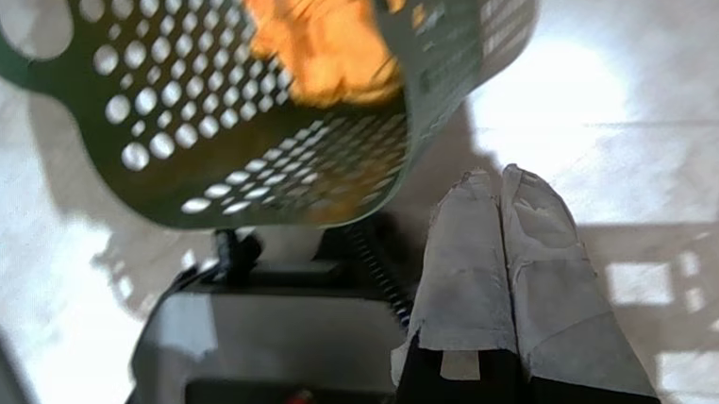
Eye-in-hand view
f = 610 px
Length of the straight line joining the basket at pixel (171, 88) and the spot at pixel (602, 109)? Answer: 43.1 centimetres
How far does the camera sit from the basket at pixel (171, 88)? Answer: 58.9 centimetres
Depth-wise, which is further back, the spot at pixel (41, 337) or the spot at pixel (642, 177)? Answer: The spot at pixel (41, 337)
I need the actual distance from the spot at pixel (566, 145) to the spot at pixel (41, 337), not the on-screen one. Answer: 90.3 centimetres
